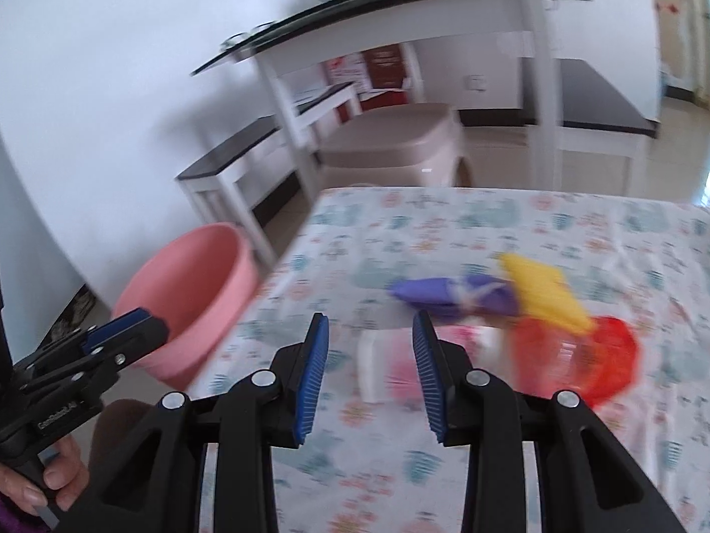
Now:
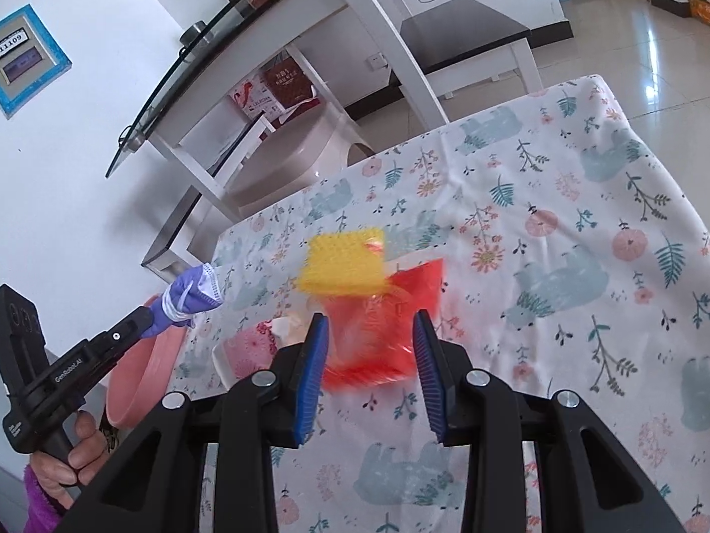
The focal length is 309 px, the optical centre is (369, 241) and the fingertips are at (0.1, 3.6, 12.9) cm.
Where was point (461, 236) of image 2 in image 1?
[626, 301]
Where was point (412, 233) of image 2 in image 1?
[585, 282]
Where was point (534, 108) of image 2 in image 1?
[677, 216]
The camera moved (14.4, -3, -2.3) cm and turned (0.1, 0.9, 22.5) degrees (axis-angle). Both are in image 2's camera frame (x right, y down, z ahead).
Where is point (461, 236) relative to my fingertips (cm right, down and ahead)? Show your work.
Match in image 1: (626, 301)
Lens distortion: too large to triangulate
Depth by eye ≈ 20.7 cm
Right of the camera = (x - centre x) × depth / focal length = (461 - 369) × 20.7 / 309 = 6.2 cm
Down from the camera = (y - centre y) × depth / focal length = (236 - 241) × 20.7 / 309 = -0.3 cm
From the fingertips = (right, down, depth) - fingertips = (6.2, -0.3, 20.7) - (0.1, 3.6, 12.9) = (6.1, -3.9, 7.8) cm
Would the fingertips close on that exact spot? no
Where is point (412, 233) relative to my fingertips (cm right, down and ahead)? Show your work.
Match in image 1: (585, 282)
Lens distortion: too large to triangulate
Depth by eye ≈ 23.5 cm
Right of the camera = (x - centre x) × depth / focal length = (412 - 369) × 23.5 / 309 = 3.3 cm
Down from the camera = (y - centre y) × depth / focal length = (233 - 241) × 23.5 / 309 = -0.6 cm
From the fingertips = (right, down, depth) - fingertips = (3.3, -0.6, 23.5) - (0.1, 3.6, 12.9) = (3.2, -4.2, 10.6) cm
Would the fingertips close on that exact spot? no
